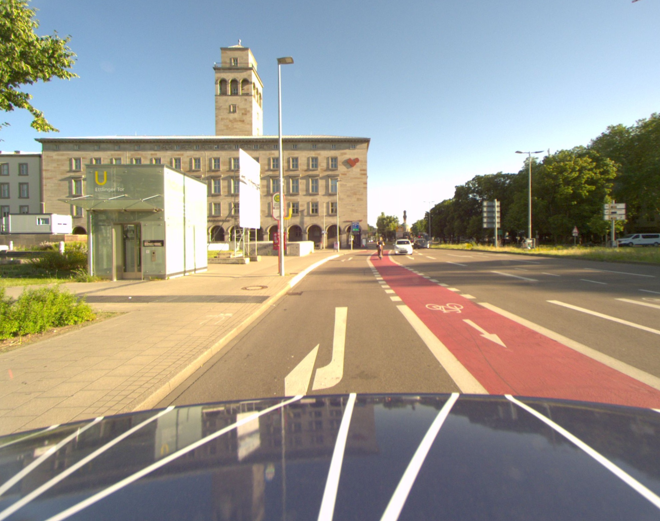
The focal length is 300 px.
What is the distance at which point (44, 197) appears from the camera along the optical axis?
5842 cm

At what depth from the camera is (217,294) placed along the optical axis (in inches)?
365

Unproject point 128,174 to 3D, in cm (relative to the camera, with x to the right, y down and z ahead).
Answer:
(-720, -314, 1140)

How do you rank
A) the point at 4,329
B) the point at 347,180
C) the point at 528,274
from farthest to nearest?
the point at 347,180, the point at 528,274, the point at 4,329

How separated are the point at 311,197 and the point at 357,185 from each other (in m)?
8.64

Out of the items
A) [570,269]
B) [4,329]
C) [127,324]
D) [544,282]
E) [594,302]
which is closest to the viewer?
[4,329]

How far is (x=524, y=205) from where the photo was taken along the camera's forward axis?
50.9 meters

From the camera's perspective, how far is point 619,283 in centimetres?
893

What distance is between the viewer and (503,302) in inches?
287

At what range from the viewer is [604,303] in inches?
264

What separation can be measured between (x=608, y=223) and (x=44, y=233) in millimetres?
74962

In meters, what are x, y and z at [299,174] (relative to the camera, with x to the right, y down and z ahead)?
(-5.39, -15.87, 55.13)

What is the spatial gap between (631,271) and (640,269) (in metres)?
1.03

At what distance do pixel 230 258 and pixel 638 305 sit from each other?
18440 millimetres

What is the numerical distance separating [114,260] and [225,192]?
47498 millimetres

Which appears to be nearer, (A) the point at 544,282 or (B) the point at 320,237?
(A) the point at 544,282

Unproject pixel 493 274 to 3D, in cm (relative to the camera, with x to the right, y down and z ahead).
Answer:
(693, 59, 1228)

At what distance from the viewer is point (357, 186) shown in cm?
5471

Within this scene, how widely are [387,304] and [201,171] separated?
5712 centimetres

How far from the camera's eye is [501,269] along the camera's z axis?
45.2ft

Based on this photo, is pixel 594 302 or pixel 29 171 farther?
pixel 29 171

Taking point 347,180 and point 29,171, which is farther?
point 29,171

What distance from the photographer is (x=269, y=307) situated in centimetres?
765
